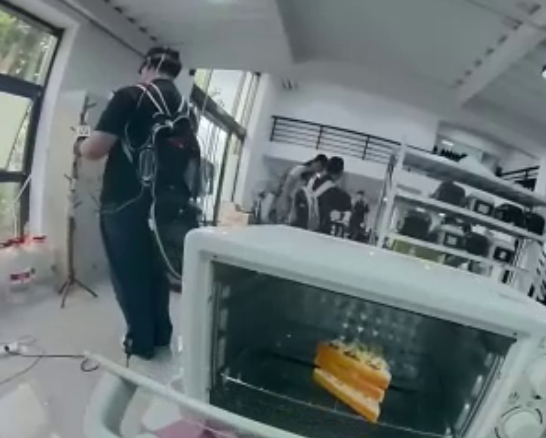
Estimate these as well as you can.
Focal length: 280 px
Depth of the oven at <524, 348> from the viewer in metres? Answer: 0.16
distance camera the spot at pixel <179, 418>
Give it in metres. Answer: 0.33
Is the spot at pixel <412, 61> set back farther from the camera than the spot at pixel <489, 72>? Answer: yep
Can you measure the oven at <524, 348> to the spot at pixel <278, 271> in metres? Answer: 0.24
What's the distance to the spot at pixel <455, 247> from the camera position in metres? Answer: 2.54
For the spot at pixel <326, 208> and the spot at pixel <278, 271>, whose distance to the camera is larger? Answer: spot at pixel <326, 208>
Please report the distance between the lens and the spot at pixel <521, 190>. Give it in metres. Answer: 2.26
